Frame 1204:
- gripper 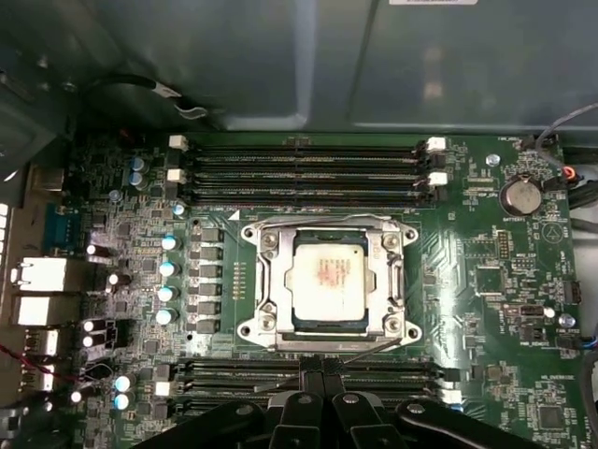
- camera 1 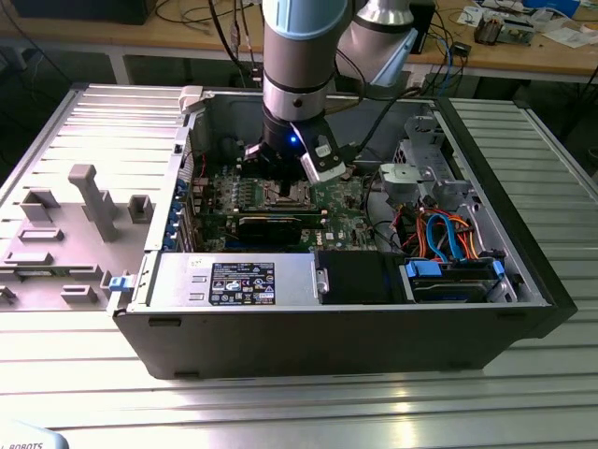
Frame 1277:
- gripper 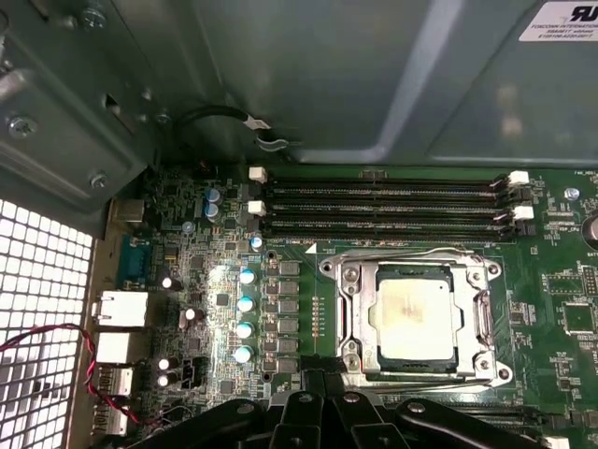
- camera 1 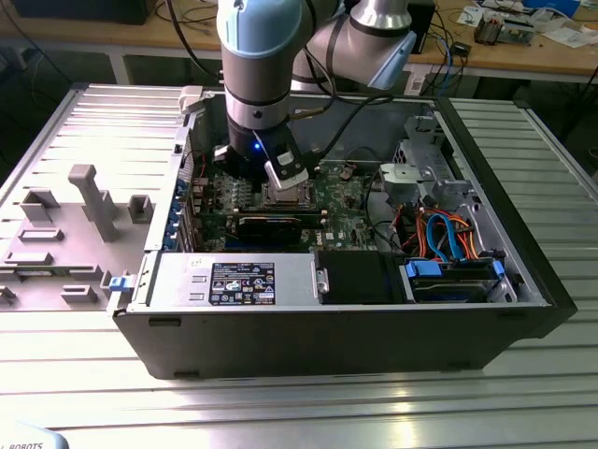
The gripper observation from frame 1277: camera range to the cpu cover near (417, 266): 208 mm
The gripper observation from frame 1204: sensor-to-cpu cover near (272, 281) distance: 208 mm
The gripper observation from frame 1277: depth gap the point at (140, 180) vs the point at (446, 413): 120 mm
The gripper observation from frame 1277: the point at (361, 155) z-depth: 224 mm
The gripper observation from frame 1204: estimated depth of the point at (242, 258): 215 mm
